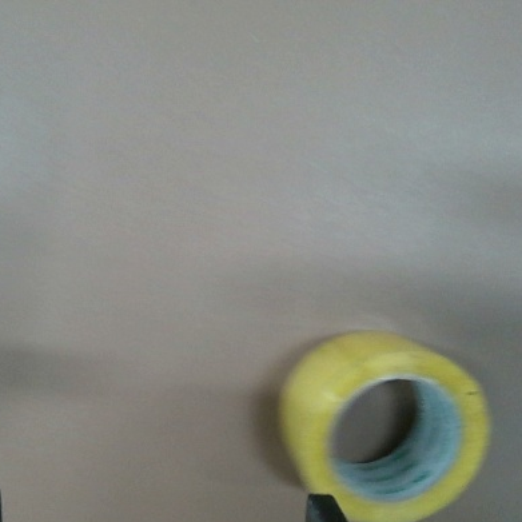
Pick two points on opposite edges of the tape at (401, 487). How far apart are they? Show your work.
Physical size ≈ 12.3 cm
Edge pixels: (297, 367), (466, 486)
Size in pixels = √((466 − 297)² + (486 − 367)²) = 207 px
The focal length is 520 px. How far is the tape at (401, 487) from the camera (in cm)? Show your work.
Depth = focal length × physical size ÷ size in pixels = 520 × 12.3 ÷ 207 = 30.9 cm
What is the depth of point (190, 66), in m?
0.293
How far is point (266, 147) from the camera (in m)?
0.303
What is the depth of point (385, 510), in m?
0.308
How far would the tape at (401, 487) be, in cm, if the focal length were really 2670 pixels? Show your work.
Depth = focal length × physical size ÷ size in pixels = 2670 × 12.3 ÷ 207 = 158.7 cm
